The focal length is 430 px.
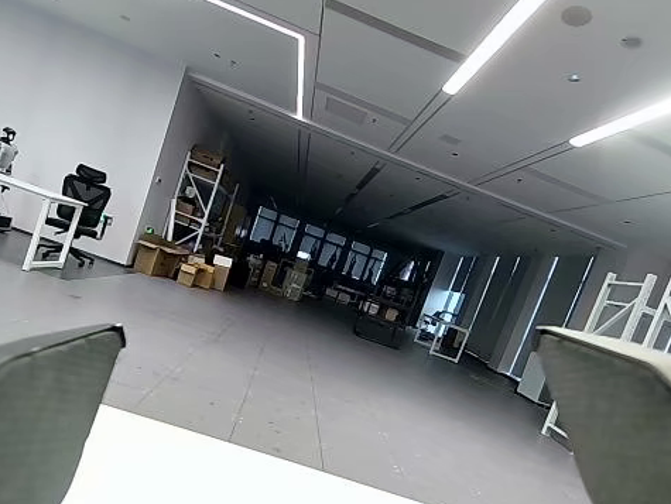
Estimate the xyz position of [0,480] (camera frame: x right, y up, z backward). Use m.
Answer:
(-0.045, -0.030, -0.053)

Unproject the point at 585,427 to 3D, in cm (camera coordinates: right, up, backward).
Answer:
(4.4, -3.1, -7.3)

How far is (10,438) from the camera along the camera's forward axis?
0.055 metres

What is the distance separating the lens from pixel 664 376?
0.058 metres

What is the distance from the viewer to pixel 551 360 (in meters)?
0.086

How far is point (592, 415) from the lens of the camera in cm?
7.1

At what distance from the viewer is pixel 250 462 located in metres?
0.427

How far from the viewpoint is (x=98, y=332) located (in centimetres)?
8.1

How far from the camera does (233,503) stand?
13.96 inches

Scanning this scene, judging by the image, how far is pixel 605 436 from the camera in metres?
0.068

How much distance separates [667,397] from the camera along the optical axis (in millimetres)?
56
